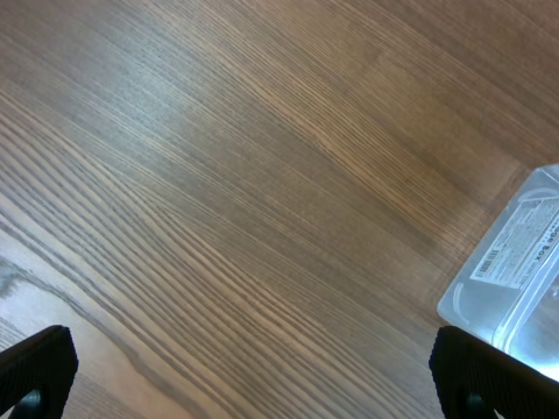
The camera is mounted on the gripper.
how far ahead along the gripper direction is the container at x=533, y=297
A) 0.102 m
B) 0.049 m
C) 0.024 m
A) 0.102 m
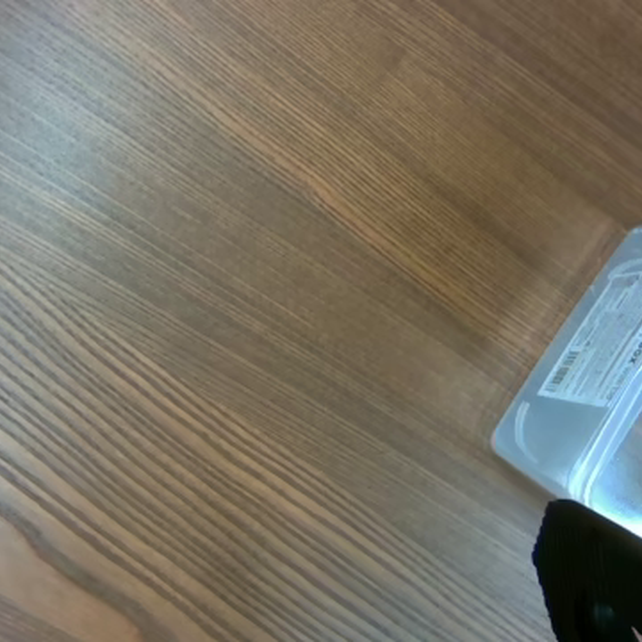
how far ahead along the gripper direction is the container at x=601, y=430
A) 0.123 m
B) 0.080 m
A) 0.123 m
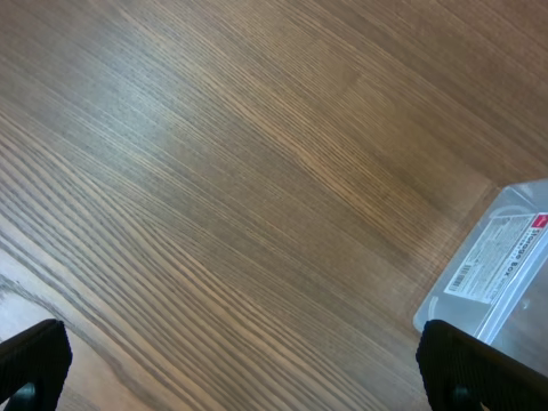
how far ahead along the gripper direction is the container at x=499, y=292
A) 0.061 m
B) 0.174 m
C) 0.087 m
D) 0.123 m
D) 0.123 m
